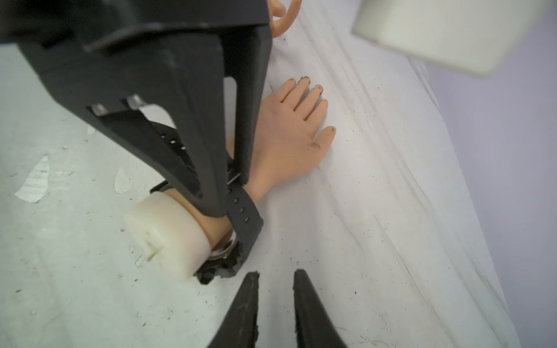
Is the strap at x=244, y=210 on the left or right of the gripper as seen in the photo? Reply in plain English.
Relative to the end effector, the strap at x=244, y=210 falls on the left.
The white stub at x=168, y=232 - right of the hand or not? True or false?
False.
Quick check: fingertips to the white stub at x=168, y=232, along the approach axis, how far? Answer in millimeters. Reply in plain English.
In the gripper's forward direction, the gap from the tips to the white stub at x=168, y=232 measures 9mm.
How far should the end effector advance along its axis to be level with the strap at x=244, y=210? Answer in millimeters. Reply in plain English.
Depth-wise, along the approach, the strap at x=244, y=210 lies in front of the fingers by 32mm.
